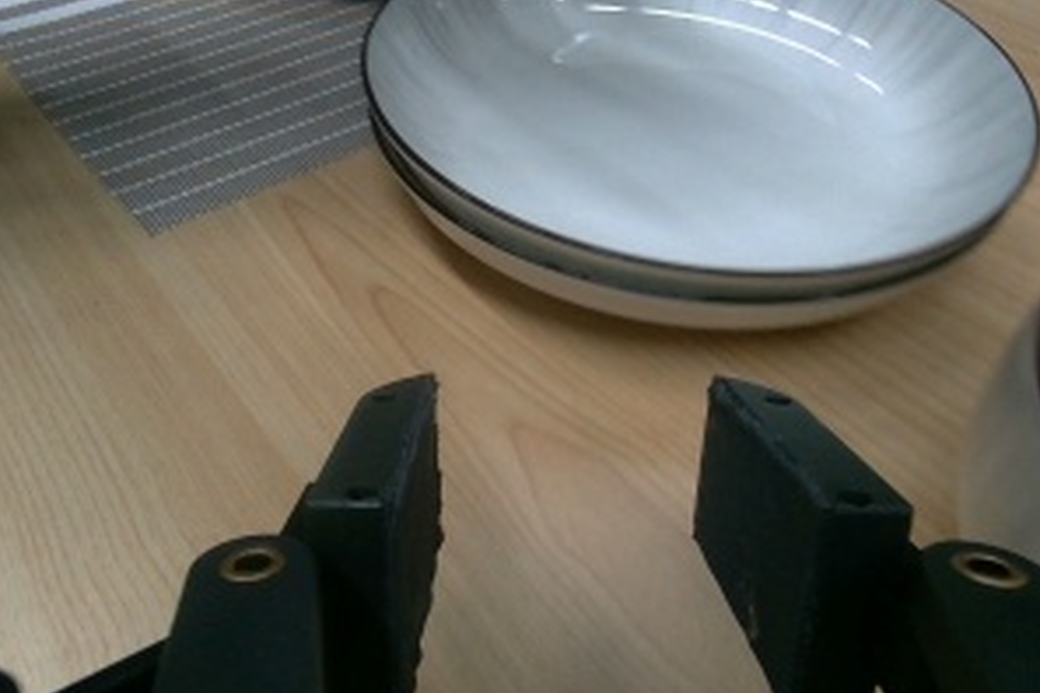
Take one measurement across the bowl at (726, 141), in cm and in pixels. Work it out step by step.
Real size: about 15.9 cm
Edges: (390, 141), (1038, 141)
Size in the image = 1038 - 390 = 648 px
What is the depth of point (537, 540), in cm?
16.0
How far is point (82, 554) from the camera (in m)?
0.156
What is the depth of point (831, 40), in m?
0.251
